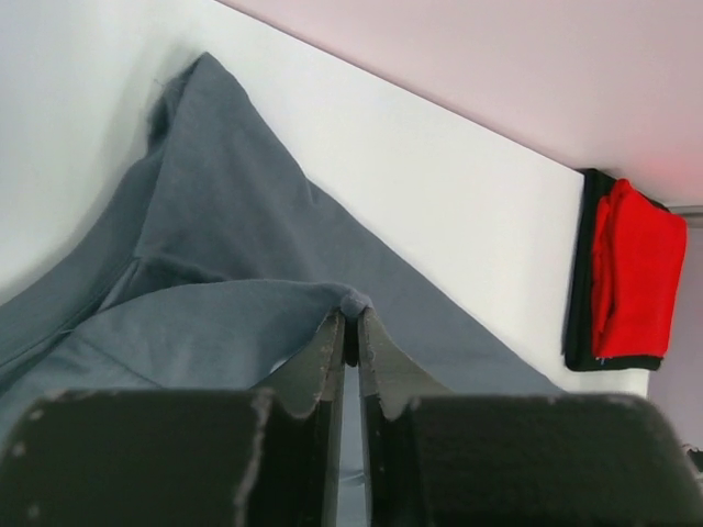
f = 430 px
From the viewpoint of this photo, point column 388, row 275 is 0.338 m away.
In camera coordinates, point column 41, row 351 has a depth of 0.208 m.
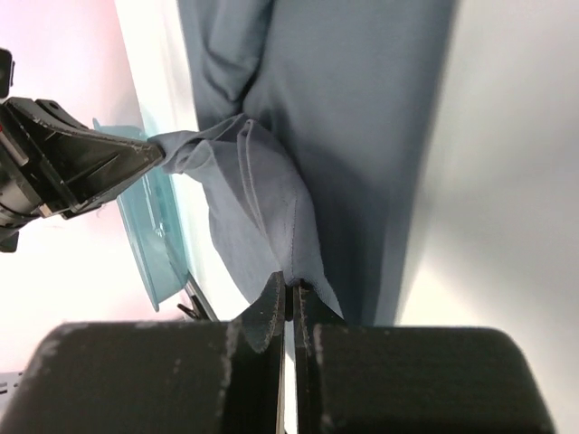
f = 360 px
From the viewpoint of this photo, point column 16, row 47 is 0.567 m away.
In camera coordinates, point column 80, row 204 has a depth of 0.305 m.
